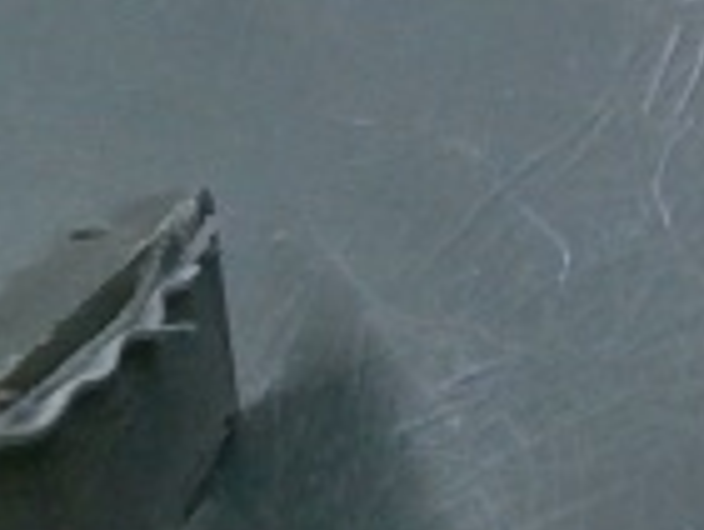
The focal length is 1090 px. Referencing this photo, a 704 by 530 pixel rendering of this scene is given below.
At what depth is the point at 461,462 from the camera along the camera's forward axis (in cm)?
9.5

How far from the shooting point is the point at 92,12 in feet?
0.457

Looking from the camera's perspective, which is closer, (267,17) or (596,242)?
(596,242)

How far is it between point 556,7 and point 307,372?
54 millimetres

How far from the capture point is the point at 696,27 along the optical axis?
0.119 meters

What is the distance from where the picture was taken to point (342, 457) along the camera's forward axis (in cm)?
9.9

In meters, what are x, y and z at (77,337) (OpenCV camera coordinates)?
(-0.017, 0.004, 0.078)

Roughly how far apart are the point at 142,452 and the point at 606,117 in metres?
0.054

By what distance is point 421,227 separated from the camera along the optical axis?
10.5cm

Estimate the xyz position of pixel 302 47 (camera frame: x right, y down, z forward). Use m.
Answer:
(-0.005, -0.024, 0.125)

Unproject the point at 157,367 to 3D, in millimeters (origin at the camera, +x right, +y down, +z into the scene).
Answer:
(-13, 7, 85)

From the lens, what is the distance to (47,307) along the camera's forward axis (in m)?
0.078

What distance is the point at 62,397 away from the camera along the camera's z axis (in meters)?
0.073

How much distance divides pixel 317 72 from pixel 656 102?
0.037m

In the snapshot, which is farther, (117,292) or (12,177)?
(12,177)

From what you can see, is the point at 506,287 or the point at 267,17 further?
the point at 267,17

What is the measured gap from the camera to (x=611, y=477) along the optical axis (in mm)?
89

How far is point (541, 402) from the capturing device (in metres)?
0.094

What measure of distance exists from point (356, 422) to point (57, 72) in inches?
2.41

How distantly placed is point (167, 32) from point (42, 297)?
0.061m

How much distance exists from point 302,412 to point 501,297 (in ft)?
0.067
